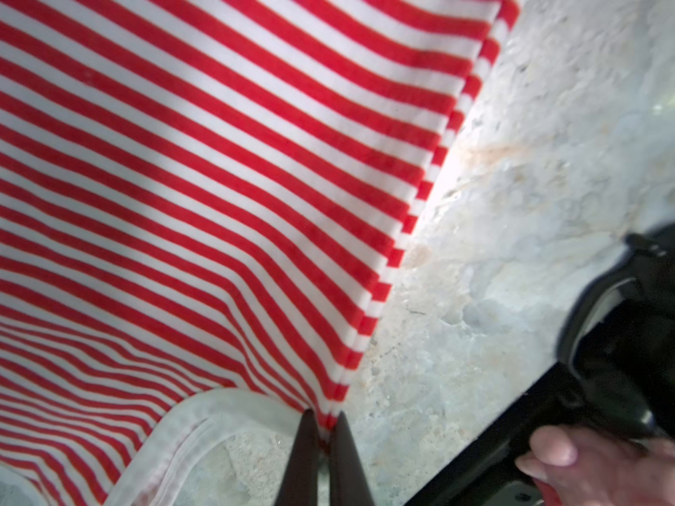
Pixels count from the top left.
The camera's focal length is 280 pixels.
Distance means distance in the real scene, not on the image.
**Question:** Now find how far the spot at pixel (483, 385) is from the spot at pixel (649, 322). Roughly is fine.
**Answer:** Approximately 7 centimetres.

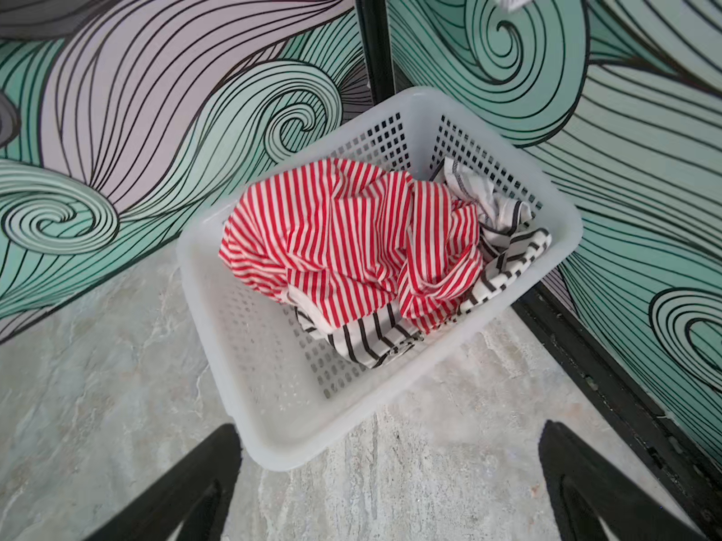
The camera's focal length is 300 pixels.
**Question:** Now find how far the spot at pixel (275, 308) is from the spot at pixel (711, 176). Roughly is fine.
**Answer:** Approximately 41 centimetres.

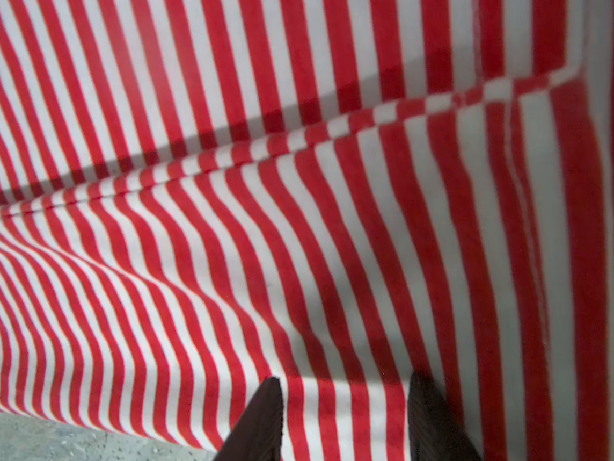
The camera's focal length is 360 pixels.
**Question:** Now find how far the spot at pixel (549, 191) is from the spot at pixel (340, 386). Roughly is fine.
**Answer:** Approximately 7 centimetres.

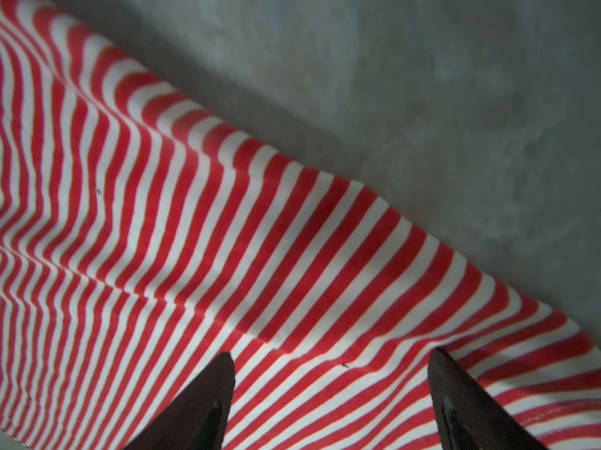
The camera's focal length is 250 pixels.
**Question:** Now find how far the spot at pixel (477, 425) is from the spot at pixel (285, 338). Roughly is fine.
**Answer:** Approximately 7 centimetres.

